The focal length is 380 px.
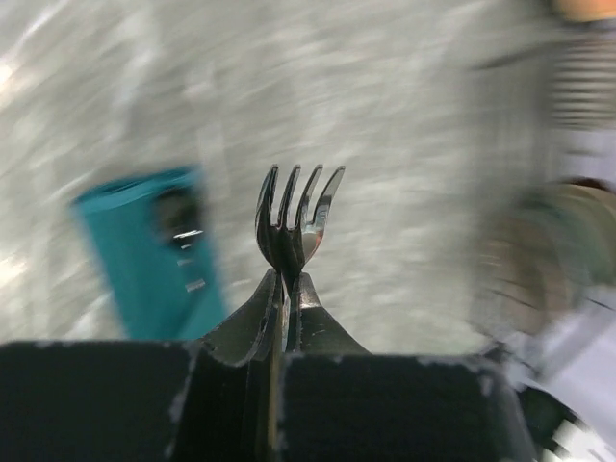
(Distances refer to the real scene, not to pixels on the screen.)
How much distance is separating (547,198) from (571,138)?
0.287 ft

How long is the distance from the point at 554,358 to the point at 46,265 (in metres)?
0.92

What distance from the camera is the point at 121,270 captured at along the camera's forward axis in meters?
0.25

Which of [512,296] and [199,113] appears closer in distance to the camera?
[199,113]

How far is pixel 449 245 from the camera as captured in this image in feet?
1.55

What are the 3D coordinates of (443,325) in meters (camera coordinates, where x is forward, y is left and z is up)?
(0.522, -0.190, -0.128)

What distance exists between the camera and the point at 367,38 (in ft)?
1.05

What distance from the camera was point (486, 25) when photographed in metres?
0.39

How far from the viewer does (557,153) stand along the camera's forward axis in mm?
542

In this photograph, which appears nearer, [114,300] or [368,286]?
[114,300]

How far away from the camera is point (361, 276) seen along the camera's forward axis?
15.91 inches

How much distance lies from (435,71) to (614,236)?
0.31m

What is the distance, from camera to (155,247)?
0.26m

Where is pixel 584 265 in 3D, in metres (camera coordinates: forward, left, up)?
(0.419, -0.313, -0.036)

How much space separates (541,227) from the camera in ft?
1.47

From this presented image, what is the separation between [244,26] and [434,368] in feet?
0.94

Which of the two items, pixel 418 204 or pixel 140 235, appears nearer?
pixel 140 235
